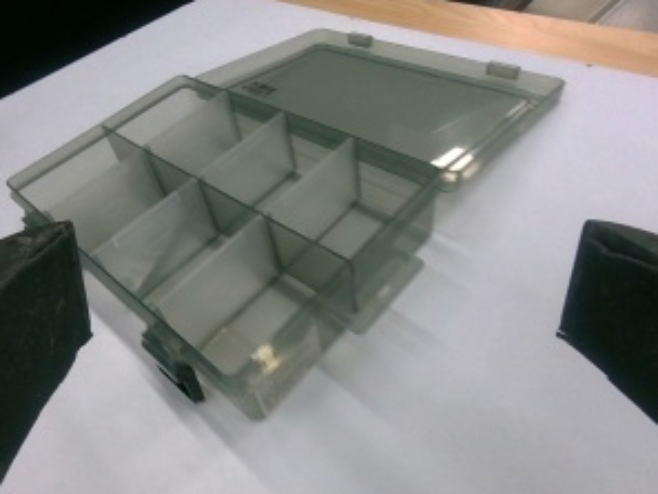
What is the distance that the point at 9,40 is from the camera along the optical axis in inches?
17.52

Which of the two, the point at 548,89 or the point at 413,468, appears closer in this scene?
the point at 413,468

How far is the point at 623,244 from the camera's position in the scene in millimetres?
82

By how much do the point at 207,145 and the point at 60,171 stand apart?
87 mm

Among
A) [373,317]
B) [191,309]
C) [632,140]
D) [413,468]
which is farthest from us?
[632,140]

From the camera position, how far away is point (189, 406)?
0.198 m

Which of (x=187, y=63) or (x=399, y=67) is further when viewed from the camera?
(x=187, y=63)

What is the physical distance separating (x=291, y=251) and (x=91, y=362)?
4.25 inches

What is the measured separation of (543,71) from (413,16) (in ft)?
0.574

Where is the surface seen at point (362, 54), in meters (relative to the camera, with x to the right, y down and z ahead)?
(0.024, -0.146, 0.368)

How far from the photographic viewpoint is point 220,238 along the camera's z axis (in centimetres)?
26.0

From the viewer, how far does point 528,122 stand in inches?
11.65

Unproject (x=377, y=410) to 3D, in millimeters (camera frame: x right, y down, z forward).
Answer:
(19, 64, 190)

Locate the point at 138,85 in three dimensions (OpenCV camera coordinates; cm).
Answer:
(-16.5, -14.0, 40.2)

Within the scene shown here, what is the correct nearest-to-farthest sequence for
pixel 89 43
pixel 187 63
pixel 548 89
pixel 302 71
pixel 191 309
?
1. pixel 191 309
2. pixel 548 89
3. pixel 302 71
4. pixel 187 63
5. pixel 89 43

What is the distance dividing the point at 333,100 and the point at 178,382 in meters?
0.226

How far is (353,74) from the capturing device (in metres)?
0.355

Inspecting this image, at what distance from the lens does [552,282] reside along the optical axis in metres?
0.220

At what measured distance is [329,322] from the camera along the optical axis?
0.642 feet

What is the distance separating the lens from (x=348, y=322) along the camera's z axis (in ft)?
0.701

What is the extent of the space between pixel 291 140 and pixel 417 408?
0.160m

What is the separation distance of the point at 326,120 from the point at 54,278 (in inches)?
10.44

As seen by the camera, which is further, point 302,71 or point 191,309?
point 302,71
